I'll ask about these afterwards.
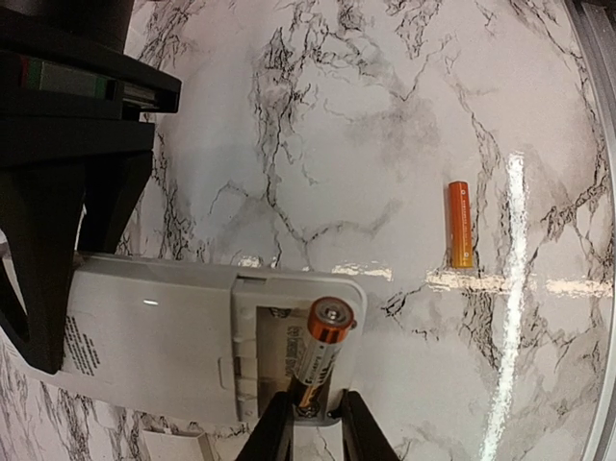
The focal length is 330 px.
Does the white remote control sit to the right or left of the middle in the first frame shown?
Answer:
left
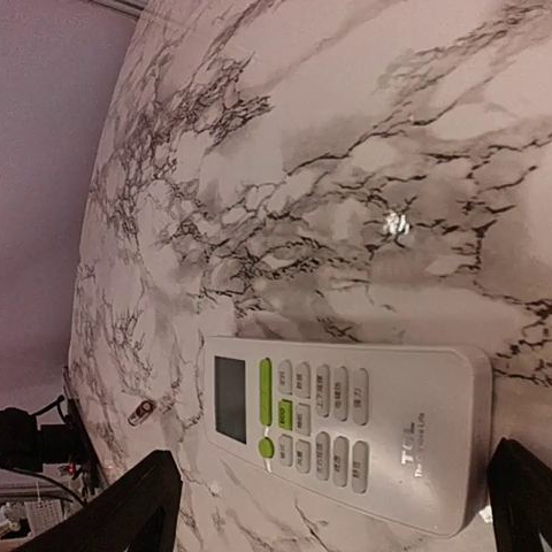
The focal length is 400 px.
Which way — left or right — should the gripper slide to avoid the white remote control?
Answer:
left
